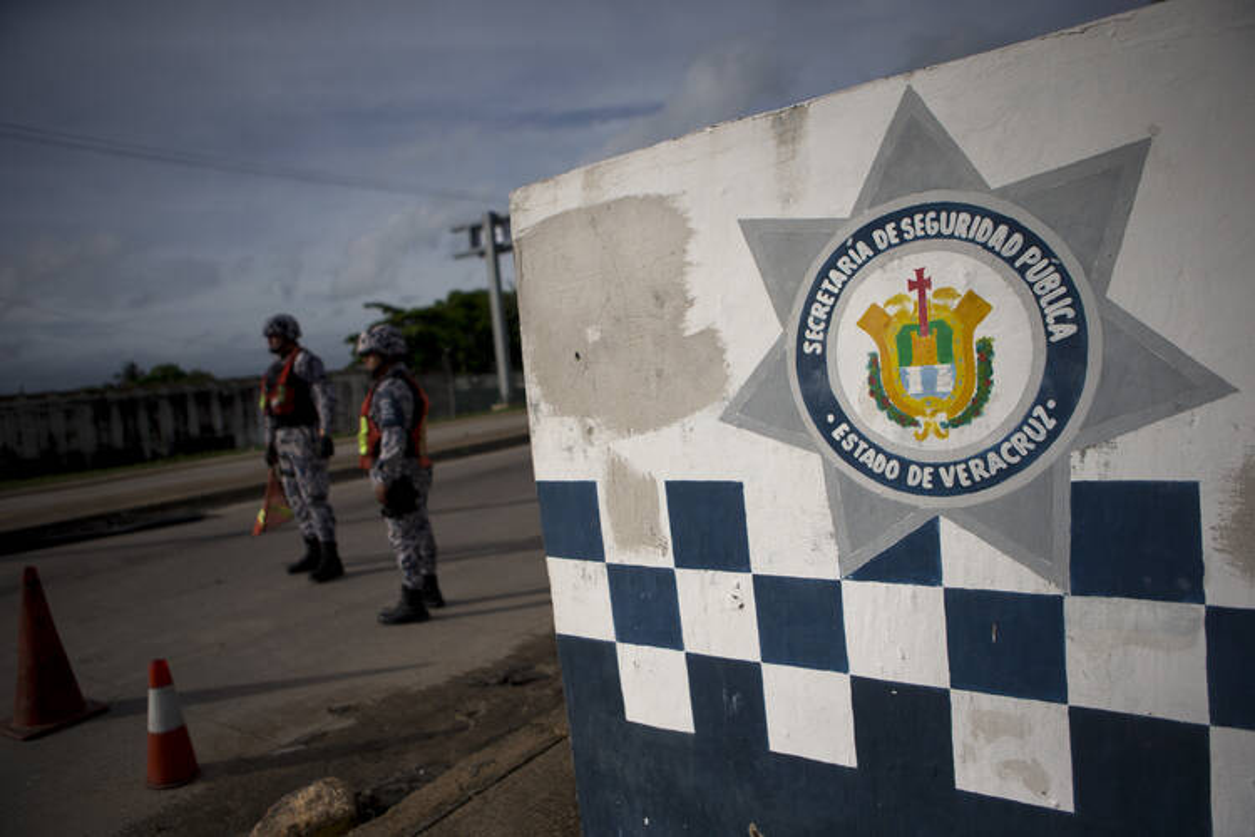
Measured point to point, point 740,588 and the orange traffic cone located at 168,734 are 3.22 m apart.
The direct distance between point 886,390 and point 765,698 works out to 0.89 m.
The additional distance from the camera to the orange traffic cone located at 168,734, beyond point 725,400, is 1.87 m.
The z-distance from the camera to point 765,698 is 2.49 m.
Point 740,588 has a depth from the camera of 2.49 m.
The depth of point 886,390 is 2.26 m.
